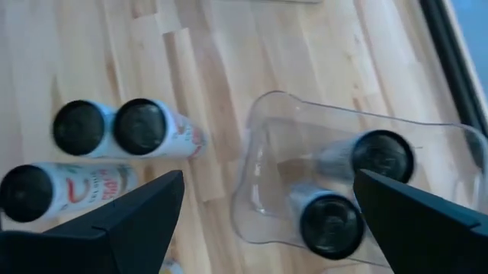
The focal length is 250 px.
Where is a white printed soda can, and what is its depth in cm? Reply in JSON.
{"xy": [48, 189], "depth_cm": 23.1}
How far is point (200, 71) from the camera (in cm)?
39.3
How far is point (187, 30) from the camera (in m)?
0.402
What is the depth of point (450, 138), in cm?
35.6
